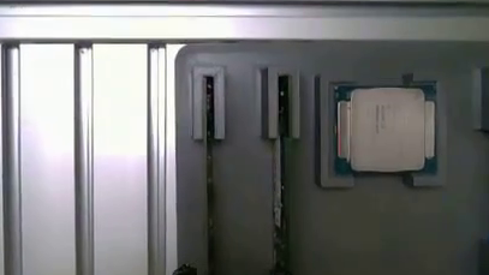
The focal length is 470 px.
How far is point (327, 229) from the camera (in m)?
0.248
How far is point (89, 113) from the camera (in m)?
0.256
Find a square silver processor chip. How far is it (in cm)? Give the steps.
Location: (386, 124)
Endpoints: (338, 130), (434, 130)
Apparent size = 434 - 338 = 96 px
Actual size ≈ 4.9 cm
Depth = focal length · actual size / apparent size = 470 · 4.9 / 96 = 24.0 cm
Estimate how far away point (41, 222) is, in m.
0.256
